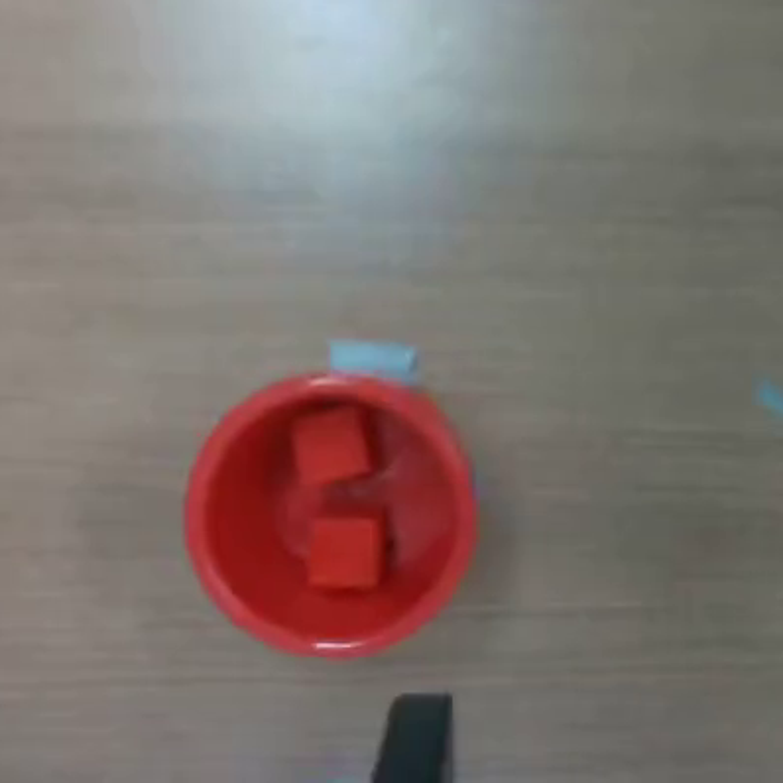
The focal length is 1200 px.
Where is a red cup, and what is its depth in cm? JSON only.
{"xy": [286, 477], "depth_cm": 46.0}
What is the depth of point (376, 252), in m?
0.460
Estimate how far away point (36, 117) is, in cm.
45.2
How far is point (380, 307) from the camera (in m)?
0.463
